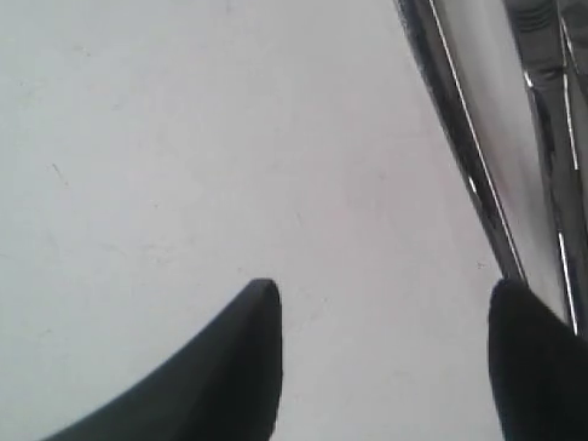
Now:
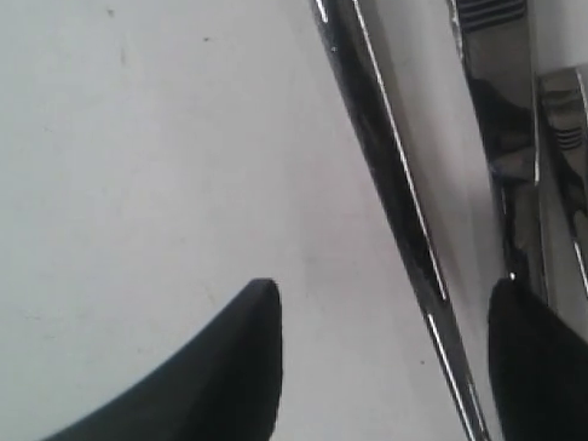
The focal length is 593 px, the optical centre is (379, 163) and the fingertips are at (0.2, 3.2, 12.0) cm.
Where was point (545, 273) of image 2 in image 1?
[577, 174]
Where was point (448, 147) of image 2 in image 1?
[491, 67]
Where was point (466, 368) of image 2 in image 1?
[517, 269]
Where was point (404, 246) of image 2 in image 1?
[459, 157]
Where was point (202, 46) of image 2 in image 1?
out of view
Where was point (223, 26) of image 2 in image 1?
out of view
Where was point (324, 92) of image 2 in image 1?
[389, 27]
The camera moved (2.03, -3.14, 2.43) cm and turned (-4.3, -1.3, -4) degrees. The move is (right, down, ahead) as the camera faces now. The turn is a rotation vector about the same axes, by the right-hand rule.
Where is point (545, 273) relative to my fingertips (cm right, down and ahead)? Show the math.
Match in image 1: (577, 174)
Lens distortion: small
Corrected for the turn = (577, 174) rotated by (4.3, 1.3, 4) degrees = (592, 144)
Parallax in y = 144 − 273 = -129 px
Pixels from centre = 144 − 163 = -19 px
Depth = (focal length × move down − pixels from centre × move ahead) / parallax = (593 × (-3.14) − (-19) × 2.43) / (-129) = (-1862.02 − (-46.17)) / (-129) = -1815.85 / (-129) = 14.1 cm
Right of the camera = (x − centre x) × depth / focal length = (545 − 379) × 14.1 / 593 = 3.9 cm
Down from the camera = (y − centre y) × depth / focal length = (273 − 163) × 14.1 / 593 = 2.6 cm
Offset = (right, down, depth) − fingertips = (3.9, 2.6, 14.1) − (0.2, 3.2, 12.0) = (3.7, -0.6, 2.1) cm
Between the fingers? no
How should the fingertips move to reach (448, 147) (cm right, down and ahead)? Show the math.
Match in image 1: (491, 67)
Lens distortion: small
Corrected for the turn = (491, 67) rotated by (4.3, 1.3, 4) degrees = (515, 29)
Parallax in y = 29 − 147 = -118 px
Pixels from centre = 29 − 163 = -134 px
Depth = (focal length × move down − pixels from centre × move ahead) / parallax = (593 × (-3.14) − (-134) × 2.43) / (-118) = (-1862.02 − (-325.62)) / (-118) = -1536.4 / (-118) = 13.0 cm
Right of the camera = (x − centre x) × depth / focal length = (448 − 379) × 13.0 / 593 = 1.5 cm
Down from the camera = (y − centre y) × depth / focal length = (147 − 163) × 13.0 / 593 = -0.4 cm
Offset = (right, down, depth) − fingertips = (1.5, -0.4, 13.0) − (0.2, 3.2, 12.0) = (1.3, -3.6, 1.0) cm
Between the fingers? no
